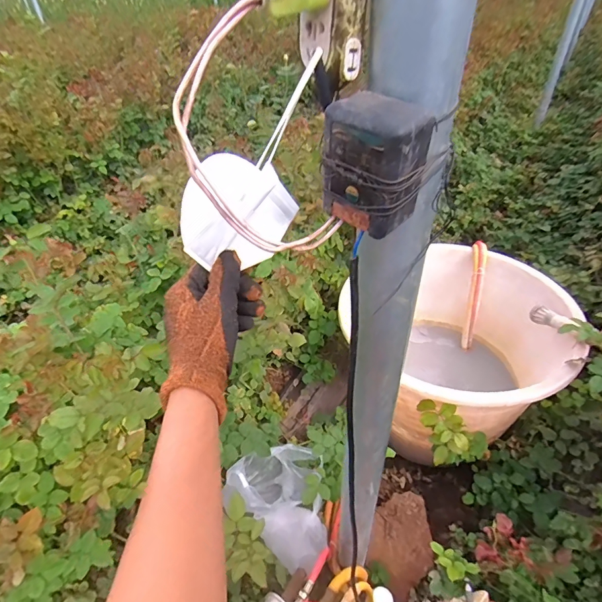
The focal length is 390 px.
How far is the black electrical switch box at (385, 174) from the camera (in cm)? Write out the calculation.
Endpoints: (375, 92), (375, 239)
True size: about 11.2 cm
Size in pixels = 239 - 92 = 147 px
Depth = focal length * true size / size in pixels = 390 * 11.2 / 147 = 29.7 cm
